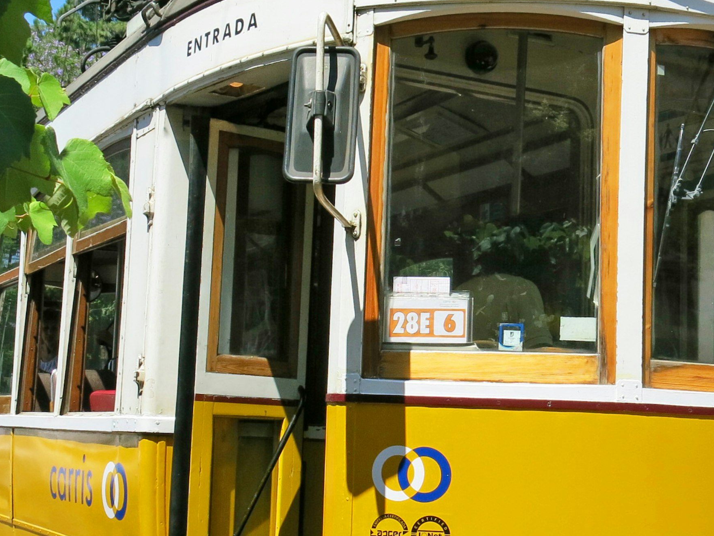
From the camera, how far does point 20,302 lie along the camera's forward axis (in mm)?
6302

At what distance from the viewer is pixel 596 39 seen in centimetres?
379

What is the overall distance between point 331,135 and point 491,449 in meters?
0.98

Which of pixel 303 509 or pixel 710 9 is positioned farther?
pixel 303 509

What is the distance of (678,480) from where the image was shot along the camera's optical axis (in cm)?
353

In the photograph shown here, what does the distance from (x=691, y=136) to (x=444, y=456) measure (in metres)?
1.22

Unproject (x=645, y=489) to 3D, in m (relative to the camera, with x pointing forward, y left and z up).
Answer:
(3.51, -0.80, -0.61)

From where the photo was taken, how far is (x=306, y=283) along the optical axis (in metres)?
4.77

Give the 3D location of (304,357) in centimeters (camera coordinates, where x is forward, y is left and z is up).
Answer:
(477, 20, -34)

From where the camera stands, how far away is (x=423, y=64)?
387 centimetres

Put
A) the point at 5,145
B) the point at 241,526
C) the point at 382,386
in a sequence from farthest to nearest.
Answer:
1. the point at 241,526
2. the point at 382,386
3. the point at 5,145

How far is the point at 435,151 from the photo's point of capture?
3814 mm

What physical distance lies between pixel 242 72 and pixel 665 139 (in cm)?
145

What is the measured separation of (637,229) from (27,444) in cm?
336

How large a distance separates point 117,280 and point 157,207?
22.3 inches

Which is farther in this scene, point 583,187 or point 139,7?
point 139,7

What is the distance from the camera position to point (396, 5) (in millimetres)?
3823

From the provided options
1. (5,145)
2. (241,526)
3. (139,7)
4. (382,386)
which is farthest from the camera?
(139,7)

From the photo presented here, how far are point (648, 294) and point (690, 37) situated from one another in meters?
0.79

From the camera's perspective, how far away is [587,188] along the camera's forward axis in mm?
3779

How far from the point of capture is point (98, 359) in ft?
17.5

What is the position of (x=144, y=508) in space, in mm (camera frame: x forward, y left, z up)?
(4419, 743, -840)

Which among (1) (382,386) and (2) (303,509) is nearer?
(1) (382,386)
